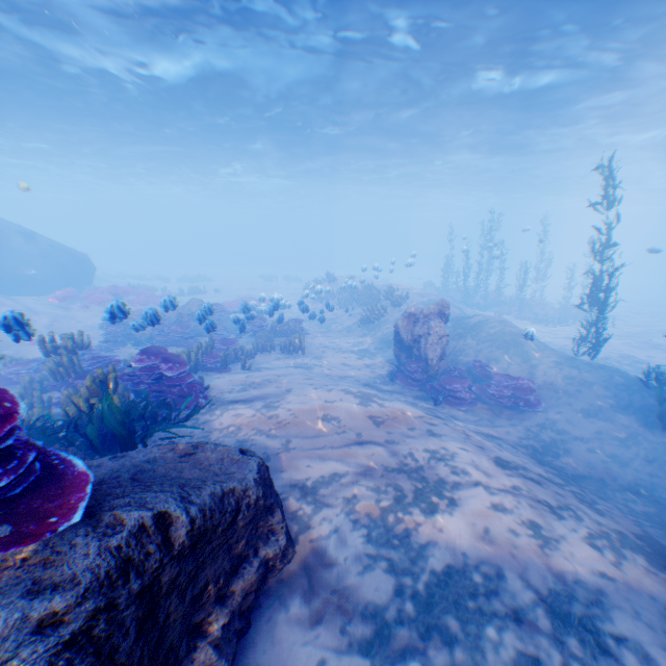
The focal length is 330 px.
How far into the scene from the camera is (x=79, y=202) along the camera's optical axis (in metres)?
74.6

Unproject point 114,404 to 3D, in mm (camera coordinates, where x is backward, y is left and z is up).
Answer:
(-4660, 3051, -998)

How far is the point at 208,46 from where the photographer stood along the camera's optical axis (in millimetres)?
13984

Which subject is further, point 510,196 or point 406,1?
point 510,196

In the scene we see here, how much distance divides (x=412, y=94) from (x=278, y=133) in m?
11.0

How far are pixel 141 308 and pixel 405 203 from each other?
53.1m

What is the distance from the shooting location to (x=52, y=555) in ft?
5.81

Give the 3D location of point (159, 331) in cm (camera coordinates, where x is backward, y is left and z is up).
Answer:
(-1535, 799, 7)

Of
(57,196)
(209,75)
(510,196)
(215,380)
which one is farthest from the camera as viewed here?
(57,196)

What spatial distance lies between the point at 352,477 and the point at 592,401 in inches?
331

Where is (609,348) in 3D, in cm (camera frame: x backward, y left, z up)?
(-1650, -1369, -75)

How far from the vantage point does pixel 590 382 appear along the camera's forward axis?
9.98m

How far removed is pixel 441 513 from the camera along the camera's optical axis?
13.4 feet

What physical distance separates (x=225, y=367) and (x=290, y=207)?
226 feet

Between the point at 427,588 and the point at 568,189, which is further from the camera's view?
the point at 568,189

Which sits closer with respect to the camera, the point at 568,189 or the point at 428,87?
the point at 428,87

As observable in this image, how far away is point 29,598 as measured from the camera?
155 cm

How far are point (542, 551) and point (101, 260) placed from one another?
313 ft

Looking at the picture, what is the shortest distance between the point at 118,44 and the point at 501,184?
41443 millimetres

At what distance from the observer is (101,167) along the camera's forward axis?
37.8 m

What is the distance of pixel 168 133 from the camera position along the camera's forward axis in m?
25.5

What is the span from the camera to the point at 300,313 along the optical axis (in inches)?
935

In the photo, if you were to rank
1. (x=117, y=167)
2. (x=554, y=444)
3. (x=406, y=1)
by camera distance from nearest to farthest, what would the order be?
(x=554, y=444), (x=406, y=1), (x=117, y=167)
